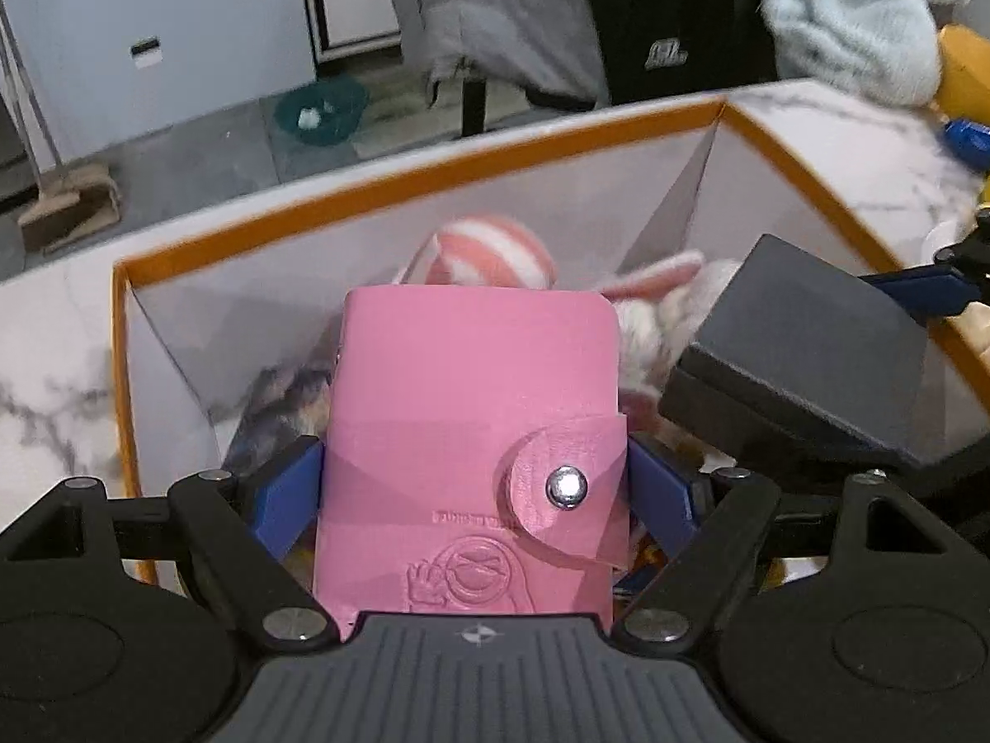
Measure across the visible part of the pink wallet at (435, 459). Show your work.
Real size ≈ 6.7 cm
Edge pixels: (325, 459), (624, 459)
Apparent size = 624 - 325 = 299 px
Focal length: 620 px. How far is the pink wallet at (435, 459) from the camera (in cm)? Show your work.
Depth = focal length · real size / apparent size = 620 · 6.7 / 299 = 13.9 cm
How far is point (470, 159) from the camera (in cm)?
25.0
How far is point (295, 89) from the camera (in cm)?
171.9
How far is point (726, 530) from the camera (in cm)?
7.7
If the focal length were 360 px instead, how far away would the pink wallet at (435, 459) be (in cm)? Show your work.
Depth = focal length · real size / apparent size = 360 · 6.7 / 299 = 8.1 cm
